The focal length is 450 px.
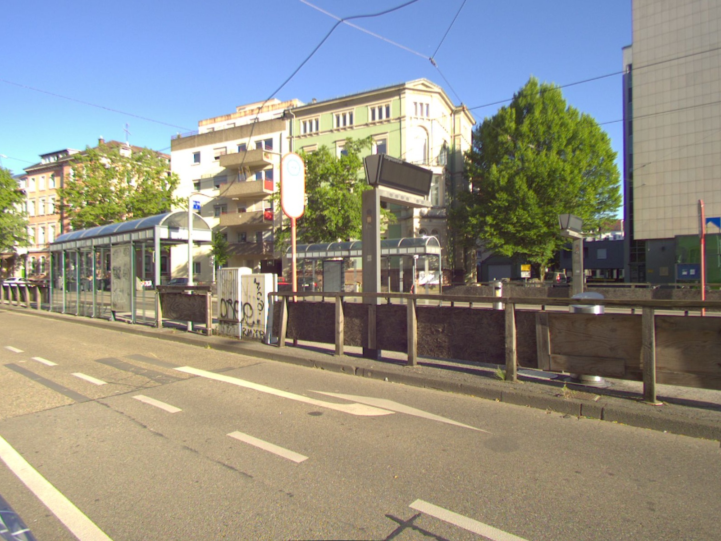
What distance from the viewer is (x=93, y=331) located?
11.8m

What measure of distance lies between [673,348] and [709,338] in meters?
0.30

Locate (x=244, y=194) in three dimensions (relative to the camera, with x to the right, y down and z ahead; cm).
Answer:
(-1067, -680, 4079)

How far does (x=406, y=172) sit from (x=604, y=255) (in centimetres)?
6737

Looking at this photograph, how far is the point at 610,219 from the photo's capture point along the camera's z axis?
110ft

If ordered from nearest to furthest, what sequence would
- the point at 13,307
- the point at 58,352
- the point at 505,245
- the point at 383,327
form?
the point at 383,327, the point at 58,352, the point at 13,307, the point at 505,245

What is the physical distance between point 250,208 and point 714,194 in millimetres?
36151

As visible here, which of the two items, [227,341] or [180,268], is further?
[180,268]

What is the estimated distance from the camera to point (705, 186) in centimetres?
3217

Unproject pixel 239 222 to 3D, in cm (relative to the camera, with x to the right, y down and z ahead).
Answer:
(-1124, -427, 4096)

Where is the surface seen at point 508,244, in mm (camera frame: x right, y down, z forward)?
(10061, -1743, 31051)

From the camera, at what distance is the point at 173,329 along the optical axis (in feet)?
36.8

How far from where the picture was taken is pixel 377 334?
6.97m

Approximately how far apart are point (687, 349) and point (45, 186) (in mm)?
69820

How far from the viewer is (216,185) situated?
44276 mm

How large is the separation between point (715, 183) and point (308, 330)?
35328 millimetres

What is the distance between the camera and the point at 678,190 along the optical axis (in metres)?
33.1

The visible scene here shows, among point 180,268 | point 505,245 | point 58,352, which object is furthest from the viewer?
point 180,268

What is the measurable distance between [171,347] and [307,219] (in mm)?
24923

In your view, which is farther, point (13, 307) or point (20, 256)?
point (20, 256)

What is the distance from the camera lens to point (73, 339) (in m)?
10.3

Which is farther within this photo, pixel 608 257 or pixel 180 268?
pixel 608 257

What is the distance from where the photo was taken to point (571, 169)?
2912cm
